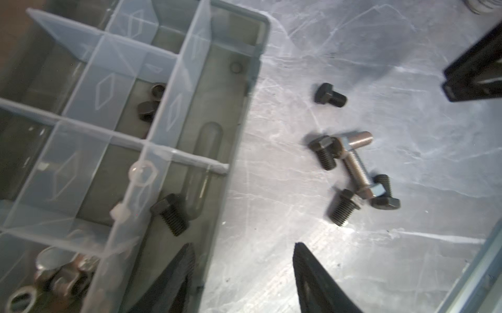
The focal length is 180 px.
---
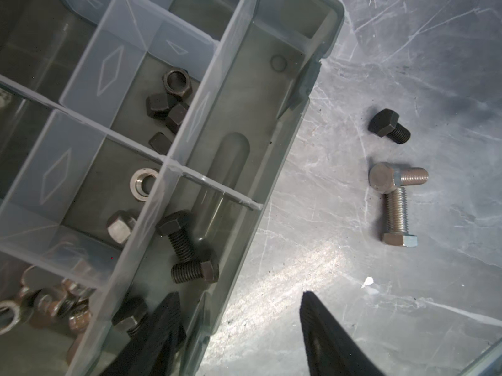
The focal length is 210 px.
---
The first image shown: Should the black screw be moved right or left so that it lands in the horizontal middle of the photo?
right

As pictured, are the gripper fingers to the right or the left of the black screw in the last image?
left

